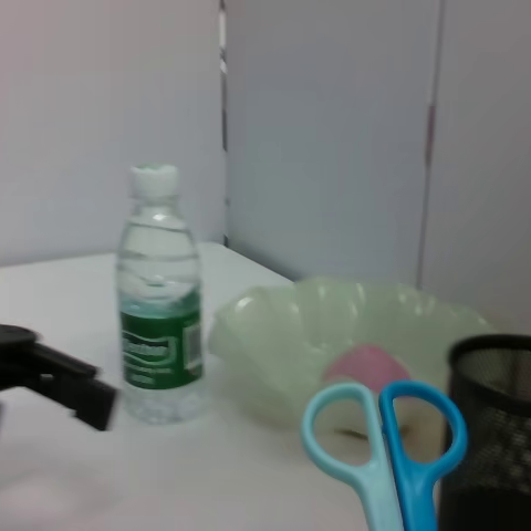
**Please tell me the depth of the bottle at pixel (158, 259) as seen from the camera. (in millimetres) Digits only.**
445

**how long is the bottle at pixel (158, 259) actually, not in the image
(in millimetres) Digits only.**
181

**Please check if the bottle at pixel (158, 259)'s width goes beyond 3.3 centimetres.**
yes

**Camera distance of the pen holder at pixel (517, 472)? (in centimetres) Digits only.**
31.9

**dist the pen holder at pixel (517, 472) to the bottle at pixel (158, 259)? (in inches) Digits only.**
9.8

